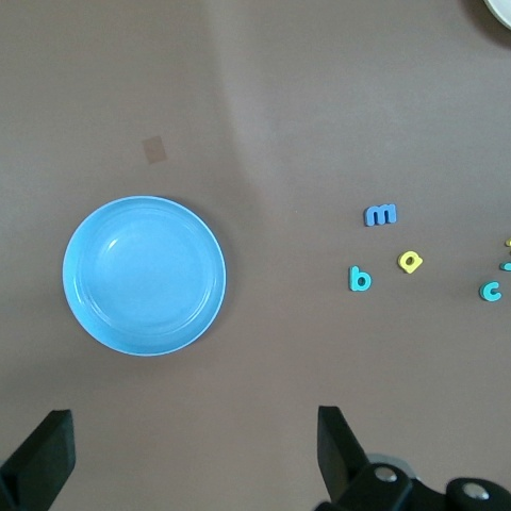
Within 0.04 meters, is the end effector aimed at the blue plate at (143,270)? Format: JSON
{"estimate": false}
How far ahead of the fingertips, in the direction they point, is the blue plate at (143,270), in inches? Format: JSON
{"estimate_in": 14.1}
